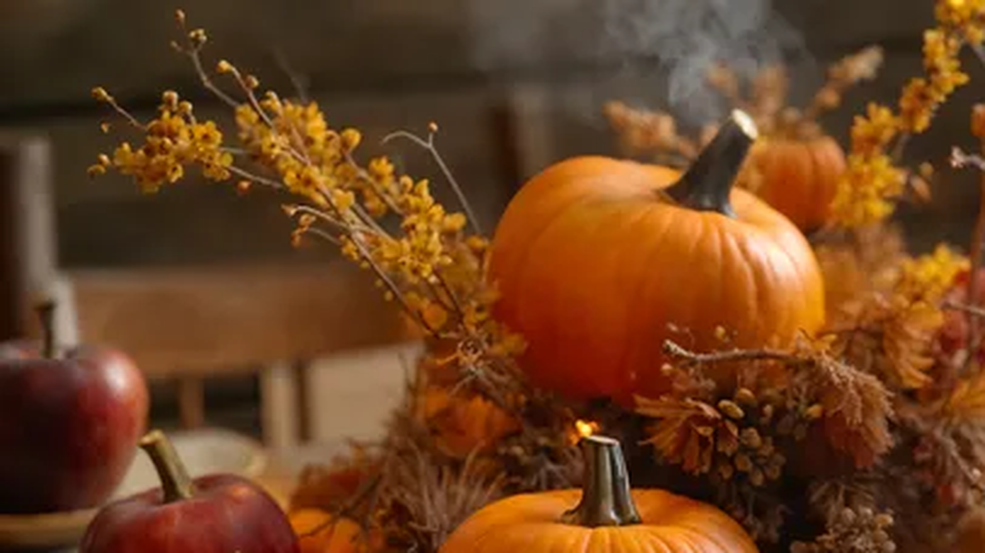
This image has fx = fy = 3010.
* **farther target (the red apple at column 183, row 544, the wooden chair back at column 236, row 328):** the wooden chair back
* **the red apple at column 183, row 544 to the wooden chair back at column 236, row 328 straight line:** 59.2 cm
